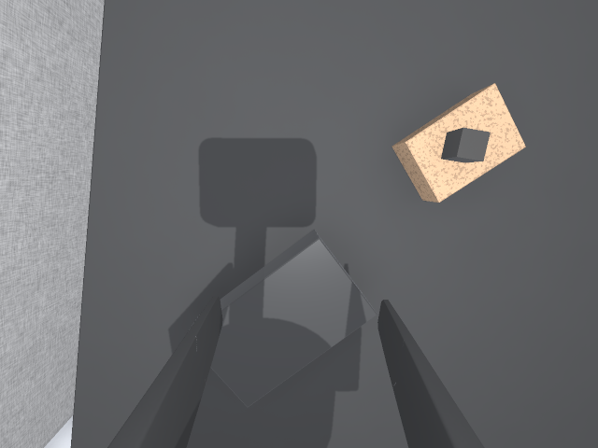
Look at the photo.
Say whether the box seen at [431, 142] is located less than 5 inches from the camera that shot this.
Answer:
no
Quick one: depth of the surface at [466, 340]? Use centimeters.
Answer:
Estimated at 25.7 centimeters.
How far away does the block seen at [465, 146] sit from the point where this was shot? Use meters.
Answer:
That's 0.183 meters.
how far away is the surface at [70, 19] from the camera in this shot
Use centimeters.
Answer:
The surface at [70, 19] sits about 57.9 centimeters away.
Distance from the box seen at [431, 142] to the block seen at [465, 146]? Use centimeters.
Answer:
Roughly 2.4 centimeters in a straight line.
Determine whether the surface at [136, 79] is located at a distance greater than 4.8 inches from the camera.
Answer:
yes
